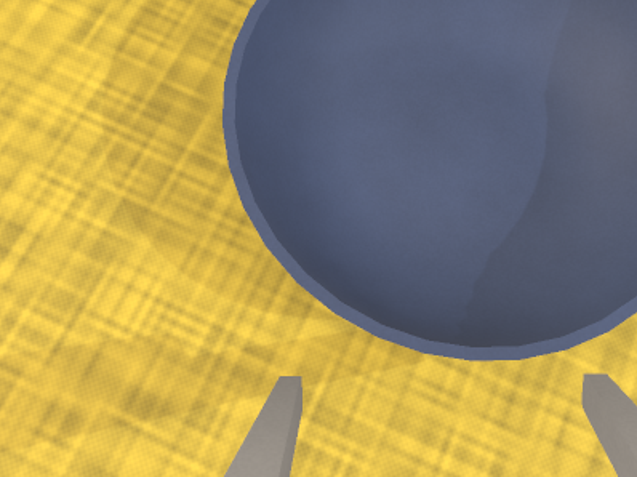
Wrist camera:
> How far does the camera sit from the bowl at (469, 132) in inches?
7.8in
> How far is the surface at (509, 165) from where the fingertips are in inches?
2.8in
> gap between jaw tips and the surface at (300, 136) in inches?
3.1in
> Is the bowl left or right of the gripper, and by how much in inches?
Right: 0.5in
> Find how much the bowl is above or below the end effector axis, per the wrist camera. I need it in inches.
Up: 1.9in
